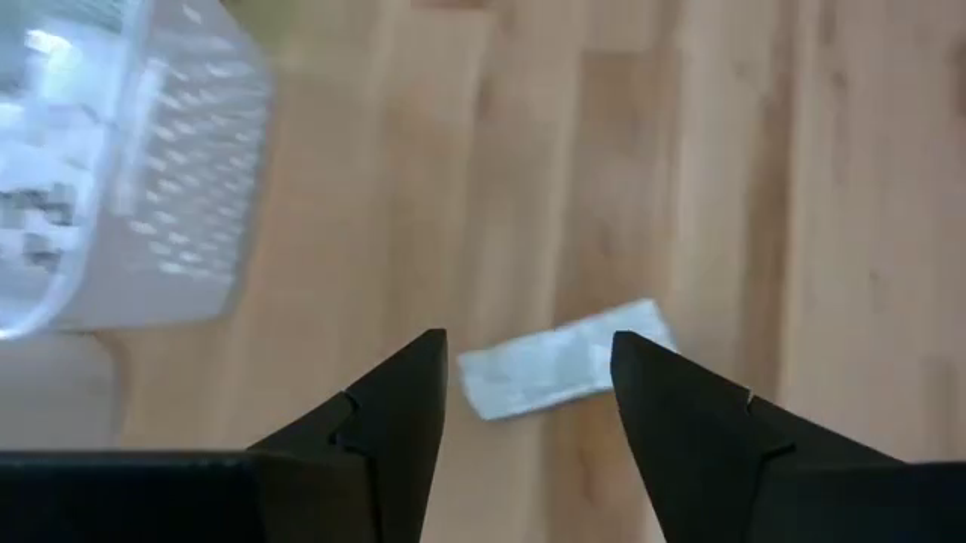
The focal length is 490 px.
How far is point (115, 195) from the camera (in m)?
0.145
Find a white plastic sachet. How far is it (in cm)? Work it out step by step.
Pixel: (541, 370)
Edge pixels: (465, 393), (669, 331)
Apparent size = √((669 - 465)² + (393 - 331)²) = 213 px
Physical size ≈ 8.4 cm
Depth = focal length × physical size / apparent size = 490 × 8.4 / 213 = 19.3 cm
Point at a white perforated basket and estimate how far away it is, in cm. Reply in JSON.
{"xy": [136, 80], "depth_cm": 14.7}
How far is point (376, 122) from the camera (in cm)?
22.4
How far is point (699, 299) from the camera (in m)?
0.190
